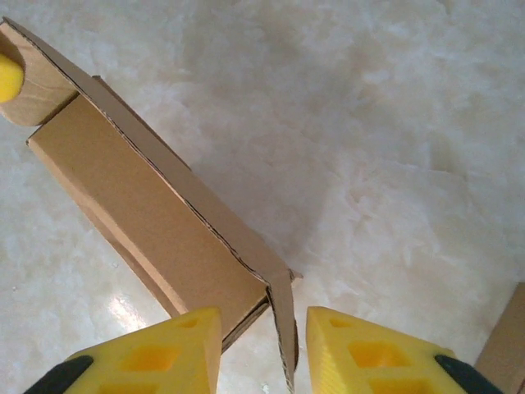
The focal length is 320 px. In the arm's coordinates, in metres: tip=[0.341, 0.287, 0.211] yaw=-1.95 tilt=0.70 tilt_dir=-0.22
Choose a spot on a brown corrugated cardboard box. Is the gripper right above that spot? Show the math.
Brown corrugated cardboard box: at (198, 258)
Spot straight below the gripper: (292, 293)
Offset right in the picture ≈ -0.035 m
Offset up in the picture ≈ 0.021 m
Picture right, in the arm's axes = (cos(yaw), sin(yaw)) = (cos(-1.95), sin(-1.95)) = (-0.370, -0.929)
Picture up, in the arm's axes = (-sin(yaw), cos(yaw)) = (0.929, -0.370)
Move = offset right × picture right + offset up × picture up = -0.035 × (-0.370, -0.929) + 0.021 × (0.929, -0.370) = (0.032, 0.025) m
Target = tip + move = (0.341, 0.287) + (0.032, 0.025) = (0.373, 0.312) m
Distance to move = √(0.032² + 0.025²) = 0.041 m
Lined up (within 0.02 m)? 0.041 ≥ 0.02, so no
